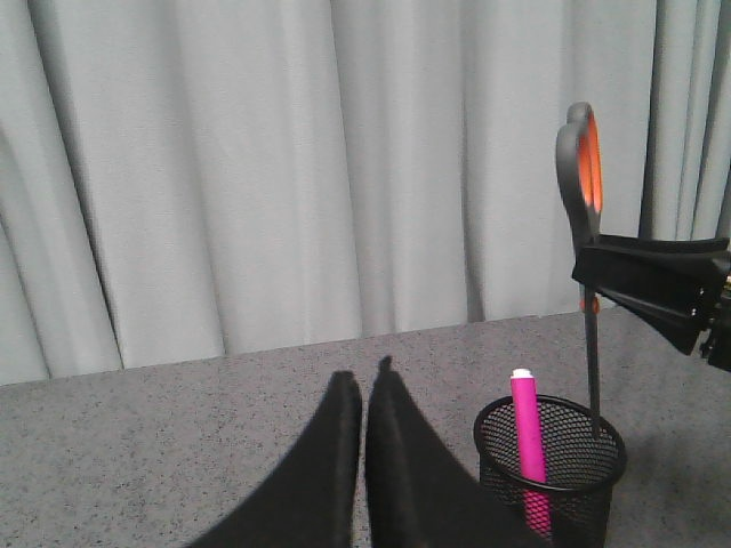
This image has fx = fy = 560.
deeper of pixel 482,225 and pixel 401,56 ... pixel 482,225
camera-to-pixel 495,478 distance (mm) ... 334
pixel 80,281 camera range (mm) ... 561
